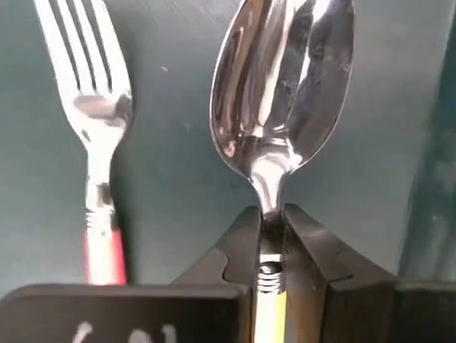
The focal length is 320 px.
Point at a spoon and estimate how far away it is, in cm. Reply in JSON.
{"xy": [285, 56], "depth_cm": 9.5}
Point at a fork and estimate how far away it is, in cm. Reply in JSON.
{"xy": [93, 83], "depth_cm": 12.6}
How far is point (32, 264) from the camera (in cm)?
14.5
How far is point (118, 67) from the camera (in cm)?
12.6
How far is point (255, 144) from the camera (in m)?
0.10
